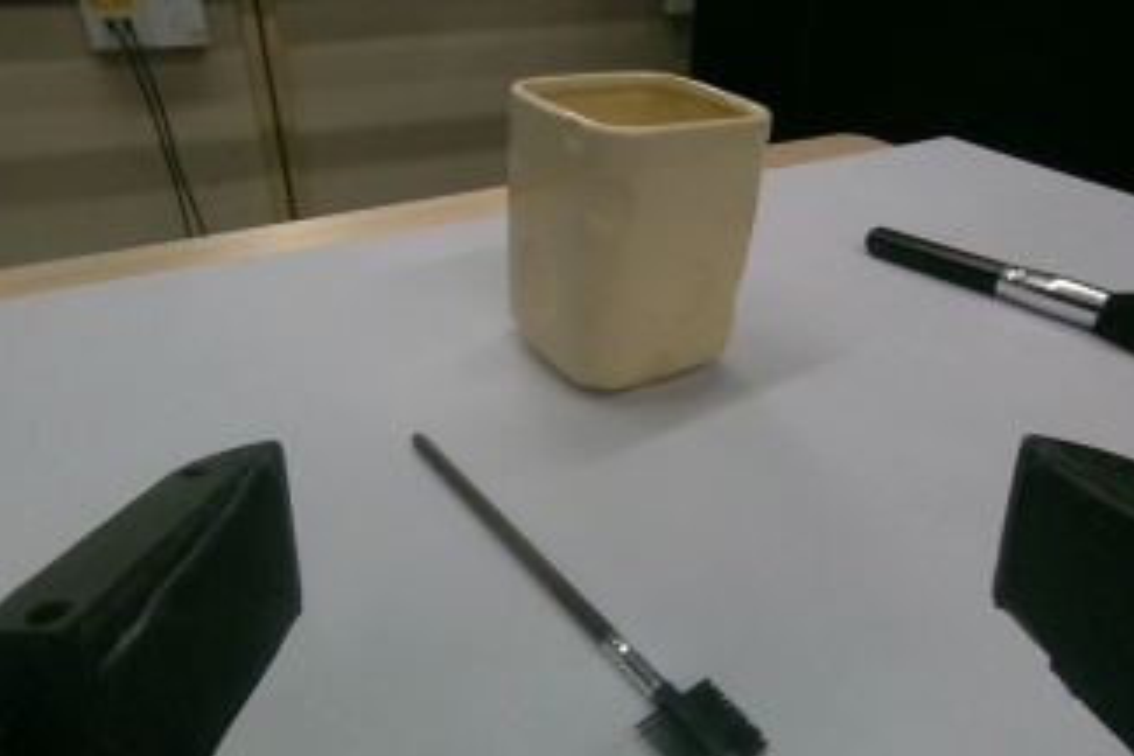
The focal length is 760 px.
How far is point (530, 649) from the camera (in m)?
0.214
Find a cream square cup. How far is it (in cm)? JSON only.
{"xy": [628, 229], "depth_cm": 26.7}
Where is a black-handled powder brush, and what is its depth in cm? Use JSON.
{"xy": [1030, 288], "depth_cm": 39.6}
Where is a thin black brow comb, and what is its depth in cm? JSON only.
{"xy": [705, 733], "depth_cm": 18.9}
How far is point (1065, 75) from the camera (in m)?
1.032
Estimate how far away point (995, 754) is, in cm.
19.3
